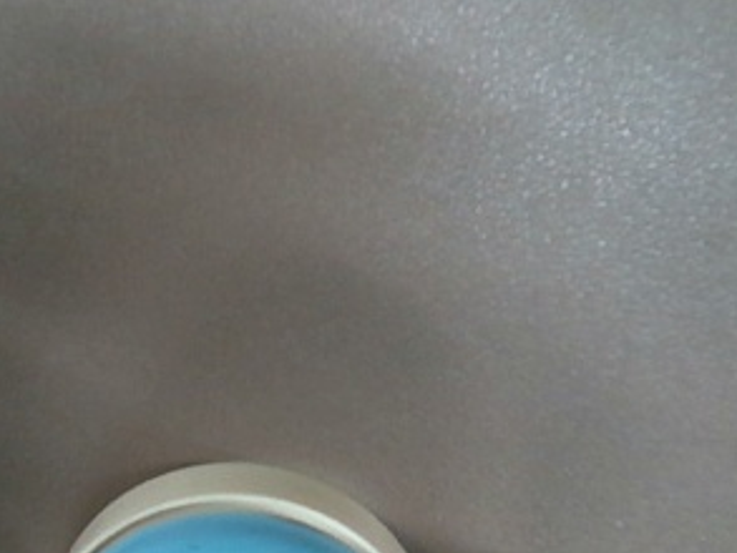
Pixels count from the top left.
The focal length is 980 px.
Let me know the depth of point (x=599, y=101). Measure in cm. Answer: 14.5 cm.
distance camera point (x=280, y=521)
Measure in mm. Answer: 137 mm.
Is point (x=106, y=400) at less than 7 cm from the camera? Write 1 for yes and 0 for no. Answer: 0
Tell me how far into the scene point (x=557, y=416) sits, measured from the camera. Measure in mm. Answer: 152 mm.
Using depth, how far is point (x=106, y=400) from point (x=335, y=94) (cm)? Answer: 5.8 cm.
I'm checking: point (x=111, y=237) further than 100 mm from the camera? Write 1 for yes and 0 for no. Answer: 1
